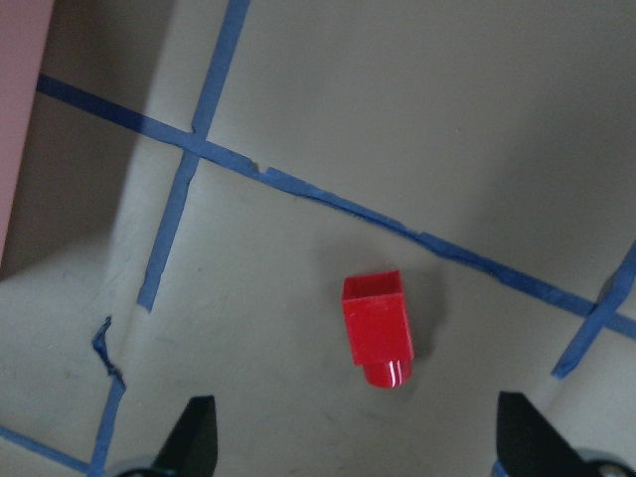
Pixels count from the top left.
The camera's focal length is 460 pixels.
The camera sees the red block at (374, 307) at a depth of 23 cm.
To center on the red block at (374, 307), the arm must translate right.
